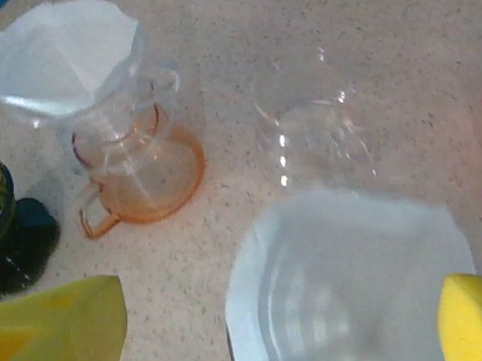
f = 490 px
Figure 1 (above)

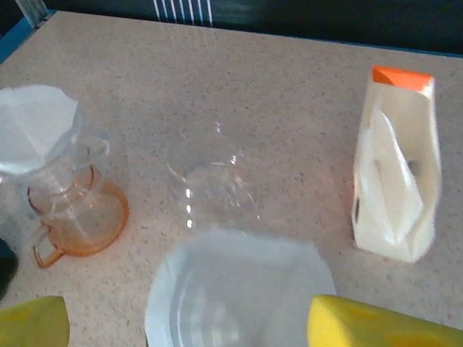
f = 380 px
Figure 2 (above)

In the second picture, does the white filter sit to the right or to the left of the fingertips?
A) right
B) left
B
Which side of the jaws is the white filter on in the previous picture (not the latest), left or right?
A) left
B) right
A
